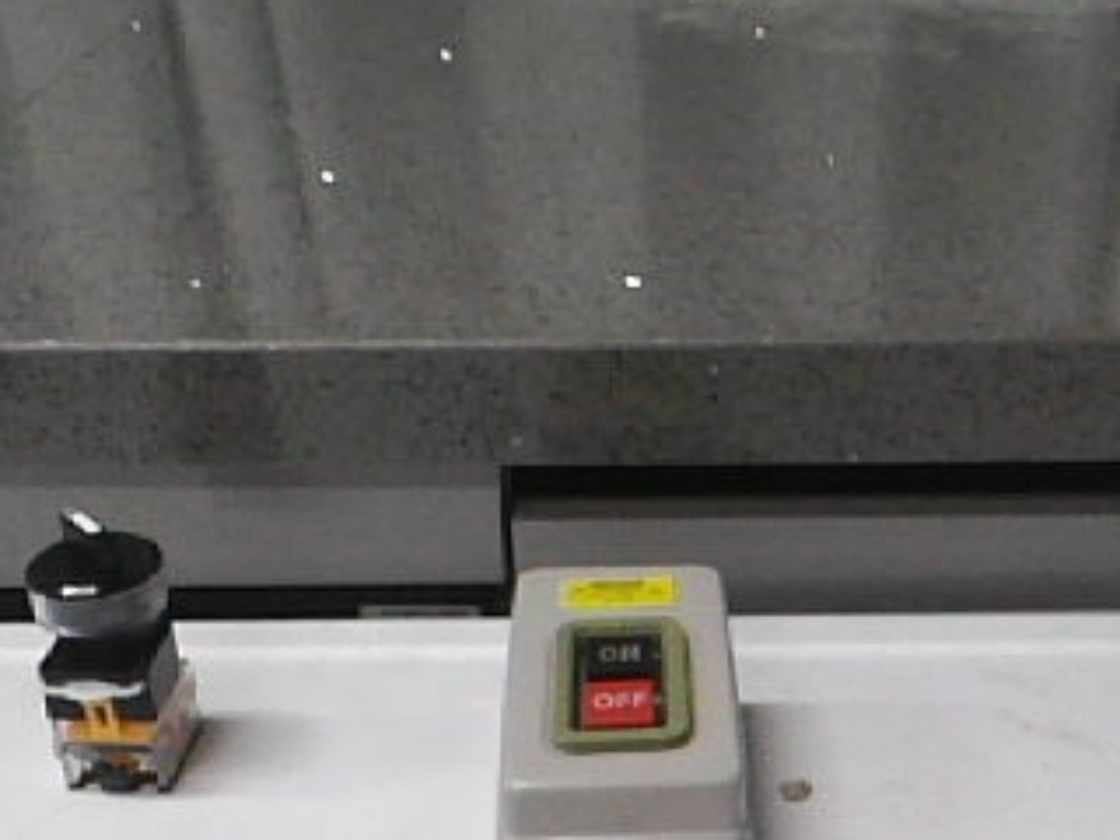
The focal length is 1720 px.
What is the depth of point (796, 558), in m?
0.540
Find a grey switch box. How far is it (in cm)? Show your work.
Location: (624, 827)
Opposite edges: (502, 754), (743, 754)
Size in the image = 743 - 502 = 241 px
True size ≈ 5.6 cm
Distance = focal length * true size / size in the image = 1720 * 5.6 / 241 = 40.0 cm
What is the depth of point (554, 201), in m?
0.607
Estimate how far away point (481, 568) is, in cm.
55.0
